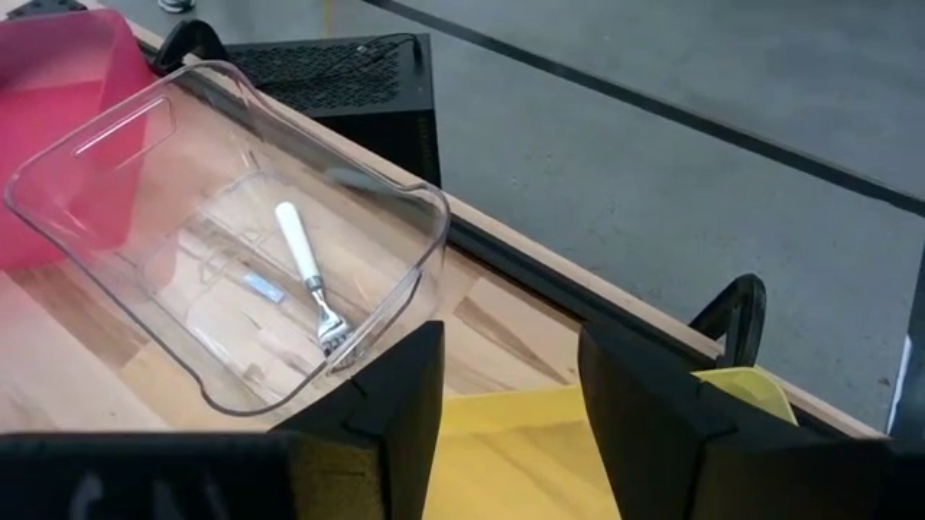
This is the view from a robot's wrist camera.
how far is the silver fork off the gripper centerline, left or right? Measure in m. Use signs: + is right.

-0.136

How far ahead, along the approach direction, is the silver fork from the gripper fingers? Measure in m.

0.242

